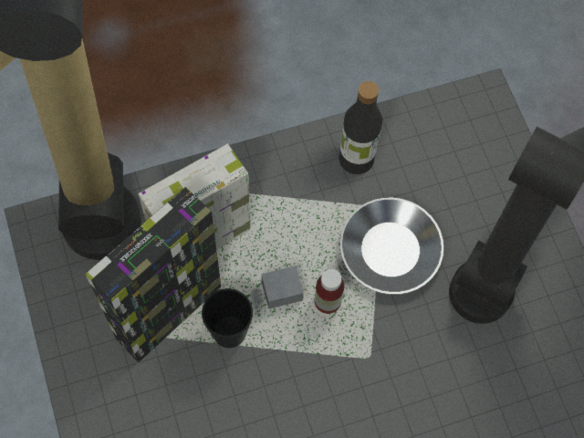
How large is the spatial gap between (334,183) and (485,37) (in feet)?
4.002

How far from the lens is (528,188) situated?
133.0 centimetres

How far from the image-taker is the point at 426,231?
1.706 metres

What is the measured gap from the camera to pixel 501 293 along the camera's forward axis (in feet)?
5.115

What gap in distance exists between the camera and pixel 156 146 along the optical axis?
2658mm

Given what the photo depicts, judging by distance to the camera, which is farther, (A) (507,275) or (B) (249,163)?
(B) (249,163)

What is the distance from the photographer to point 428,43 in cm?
279.3

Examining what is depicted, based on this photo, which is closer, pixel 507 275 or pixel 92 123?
pixel 92 123

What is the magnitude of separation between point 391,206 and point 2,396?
1156mm

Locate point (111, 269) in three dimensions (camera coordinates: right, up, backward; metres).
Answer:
(-0.233, -0.066, -1.359)

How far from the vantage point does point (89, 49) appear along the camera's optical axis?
108.82 inches

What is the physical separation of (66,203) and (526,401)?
2.505ft

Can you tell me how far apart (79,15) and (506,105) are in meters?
0.925

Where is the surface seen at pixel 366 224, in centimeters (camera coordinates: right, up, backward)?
(12.1, -1.0, -171.4)

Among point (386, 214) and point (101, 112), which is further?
point (101, 112)

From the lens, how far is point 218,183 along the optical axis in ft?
4.952

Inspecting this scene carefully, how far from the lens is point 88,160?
142.5cm
